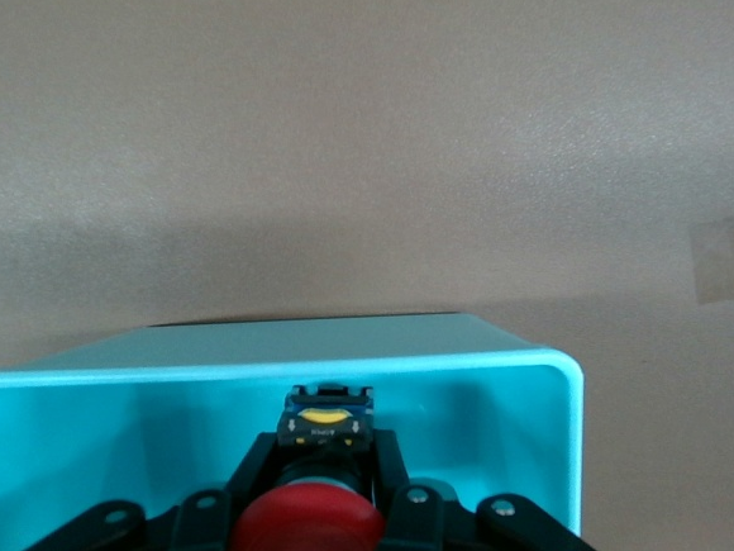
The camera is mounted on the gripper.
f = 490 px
Question: What is the distance between the camera and the red button at pixel (x=305, y=536)? Use inches.
Answer: 4.0 inches

Question: Tell me the distance from the camera to point (x=85, y=400). Use inches.
Answer: 6.0 inches

Question: Ranking point (x=309, y=502) and point (x=435, y=176) by distance from the camera, which comes out farther?
Answer: Point (x=435, y=176)

Question: What distance separates point (x=279, y=190) from the camera? Use inches.
Answer: 6.8 inches

Question: Estimate the camera's range to point (x=690, y=81). Use inches.
Answer: 6.6 inches

Question: What's the as-the-crow-flies distance from the red button at pixel (x=305, y=536) to point (x=435, y=176)? Use inches.
Answer: 4.7 inches

Question: What depth does the camera see point (x=614, y=480) at? Use inches.
Answer: 7.5 inches

